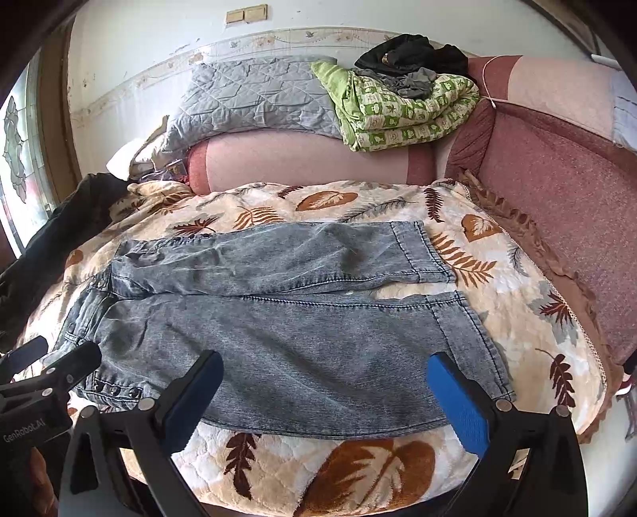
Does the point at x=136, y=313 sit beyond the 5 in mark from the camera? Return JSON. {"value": true}
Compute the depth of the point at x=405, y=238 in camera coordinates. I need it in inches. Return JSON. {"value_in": 16.0}
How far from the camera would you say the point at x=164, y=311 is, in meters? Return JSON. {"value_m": 0.285}
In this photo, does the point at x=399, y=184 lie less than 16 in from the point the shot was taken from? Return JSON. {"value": false}
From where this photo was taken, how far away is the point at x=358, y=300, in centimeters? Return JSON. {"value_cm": 31.0}
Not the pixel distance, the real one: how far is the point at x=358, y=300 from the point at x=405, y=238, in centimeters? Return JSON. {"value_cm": 16.8}
